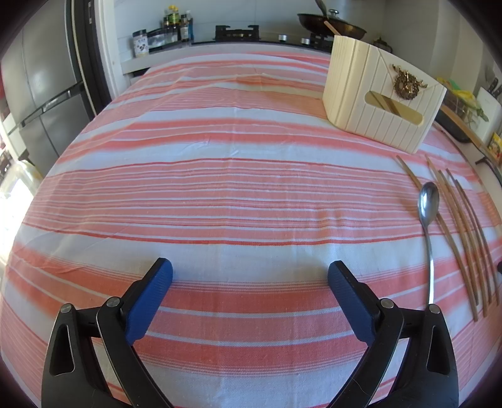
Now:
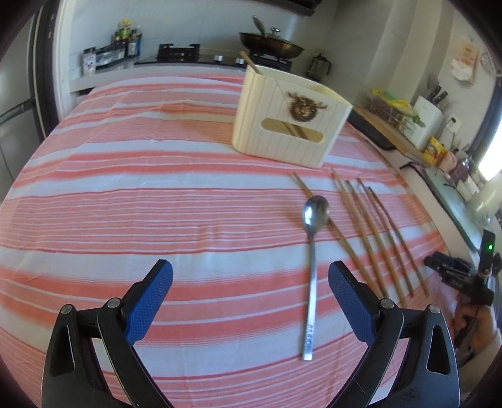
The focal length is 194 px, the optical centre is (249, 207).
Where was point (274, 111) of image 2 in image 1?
[379, 85]
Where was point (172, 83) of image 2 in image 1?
[239, 60]
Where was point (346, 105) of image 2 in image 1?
[442, 88]
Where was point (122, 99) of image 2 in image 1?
[186, 73]
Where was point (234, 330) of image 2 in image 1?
[360, 346]
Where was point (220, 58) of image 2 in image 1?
[285, 38]
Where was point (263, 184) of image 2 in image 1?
[373, 165]
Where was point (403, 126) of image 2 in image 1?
[469, 119]
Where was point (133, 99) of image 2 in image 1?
[200, 73]
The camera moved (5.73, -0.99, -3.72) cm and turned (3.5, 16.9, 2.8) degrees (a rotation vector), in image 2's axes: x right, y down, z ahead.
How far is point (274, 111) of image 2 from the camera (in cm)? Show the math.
Match in image 1: (379, 85)
Lens distortion: too large to triangulate
Depth by eye ≈ 23.4 cm
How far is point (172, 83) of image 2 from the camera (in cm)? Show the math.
Match in image 1: (239, 60)
Lens distortion: too large to triangulate
Depth by eye ≈ 46.1 cm
